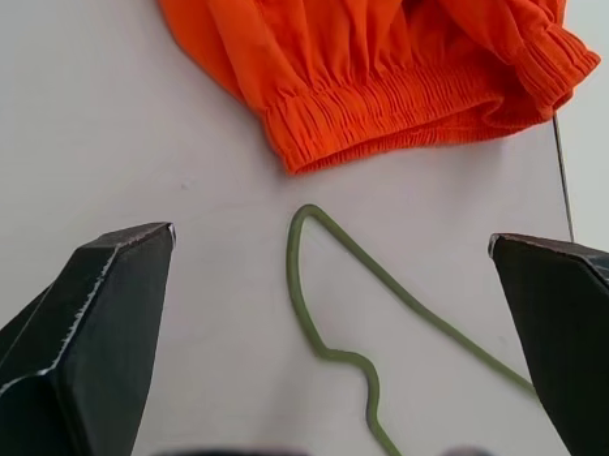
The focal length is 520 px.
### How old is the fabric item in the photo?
Can't tell from the photo

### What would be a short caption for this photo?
Gripper above a tabletop with cloth and cord

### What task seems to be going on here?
Possibly picking up or handling soft items

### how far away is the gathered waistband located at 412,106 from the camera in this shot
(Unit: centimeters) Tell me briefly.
20.4 centimetres, roughly.

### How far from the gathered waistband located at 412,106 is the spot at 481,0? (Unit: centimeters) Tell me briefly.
Around 4.7 centimetres, point to point.

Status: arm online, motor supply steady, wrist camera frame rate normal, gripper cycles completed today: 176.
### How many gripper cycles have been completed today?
The gripper has completed 176 cycles today.

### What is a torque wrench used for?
It is used to tighten a bolt or nut to a set torque.

